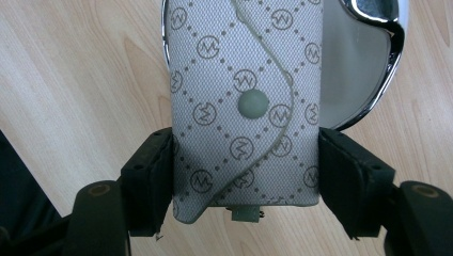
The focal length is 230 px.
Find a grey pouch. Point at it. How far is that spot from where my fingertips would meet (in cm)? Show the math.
Where the fingertips would meet: pixel (244, 141), depth ≈ 11.2 cm
Grey pouch: pixel (246, 107), depth ≈ 8.1 cm
Ahead = object depth − fingertip depth = 8.1 − 11.2 = -3.1 cm
Right of the fingertips ≈ -0.2 cm
Down from the fingertips ≈ -1.4 cm
Total distance = √(ahead² + right² + down²) = √((-3.1)² + (-0.2)² + (-1.4)²) = 3.4 cm
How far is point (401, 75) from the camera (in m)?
0.23
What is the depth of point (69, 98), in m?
0.20
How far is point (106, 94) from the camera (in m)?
0.20
